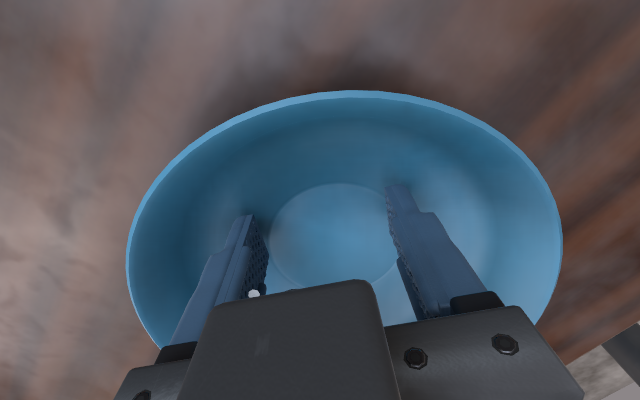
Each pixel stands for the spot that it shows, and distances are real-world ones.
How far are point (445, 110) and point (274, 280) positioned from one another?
0.463 ft

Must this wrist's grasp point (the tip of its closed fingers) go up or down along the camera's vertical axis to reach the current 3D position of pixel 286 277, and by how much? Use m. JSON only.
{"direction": "down", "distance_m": 0.038}

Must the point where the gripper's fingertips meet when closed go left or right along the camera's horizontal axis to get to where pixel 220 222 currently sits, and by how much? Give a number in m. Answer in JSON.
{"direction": "left", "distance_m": 0.055}

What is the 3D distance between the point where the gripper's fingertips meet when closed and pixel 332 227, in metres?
0.02

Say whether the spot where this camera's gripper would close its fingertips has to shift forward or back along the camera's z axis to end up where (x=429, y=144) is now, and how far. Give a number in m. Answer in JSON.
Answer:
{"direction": "back", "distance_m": 0.024}

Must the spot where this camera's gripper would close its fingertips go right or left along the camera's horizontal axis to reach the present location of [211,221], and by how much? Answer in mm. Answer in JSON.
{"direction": "left", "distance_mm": 58}

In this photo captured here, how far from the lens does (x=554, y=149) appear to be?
16.2cm

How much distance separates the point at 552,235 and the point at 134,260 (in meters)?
0.17

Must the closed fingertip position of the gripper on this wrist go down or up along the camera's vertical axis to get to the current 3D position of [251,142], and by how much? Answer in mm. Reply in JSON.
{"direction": "up", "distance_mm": 36}

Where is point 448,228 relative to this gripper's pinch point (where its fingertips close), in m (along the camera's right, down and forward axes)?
(0.069, 0.004, 0.009)

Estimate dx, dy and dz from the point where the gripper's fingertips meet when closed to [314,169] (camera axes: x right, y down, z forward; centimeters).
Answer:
(-0.4, -2.7, -0.6)

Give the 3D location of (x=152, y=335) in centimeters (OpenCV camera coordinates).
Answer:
(-8.0, 6.5, 14.4)

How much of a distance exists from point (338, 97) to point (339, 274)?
128 millimetres

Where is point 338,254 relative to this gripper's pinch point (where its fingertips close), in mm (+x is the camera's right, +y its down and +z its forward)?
(10, 21, 27)

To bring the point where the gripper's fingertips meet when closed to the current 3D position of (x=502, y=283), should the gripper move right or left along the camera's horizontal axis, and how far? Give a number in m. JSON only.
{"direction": "right", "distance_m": 0.093}

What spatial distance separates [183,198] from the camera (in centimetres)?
12.9

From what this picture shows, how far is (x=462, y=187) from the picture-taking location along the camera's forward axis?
0.15 metres

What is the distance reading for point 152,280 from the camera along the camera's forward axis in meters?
0.14

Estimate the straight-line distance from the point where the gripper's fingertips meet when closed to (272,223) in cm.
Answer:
3.3

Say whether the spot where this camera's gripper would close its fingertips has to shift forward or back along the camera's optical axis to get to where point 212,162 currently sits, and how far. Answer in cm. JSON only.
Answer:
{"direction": "back", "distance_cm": 3.7}
